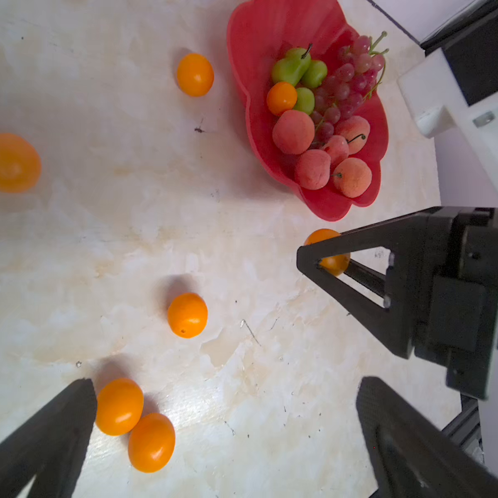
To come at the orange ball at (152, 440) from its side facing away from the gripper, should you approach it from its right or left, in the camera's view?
left
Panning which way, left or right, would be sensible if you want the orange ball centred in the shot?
left
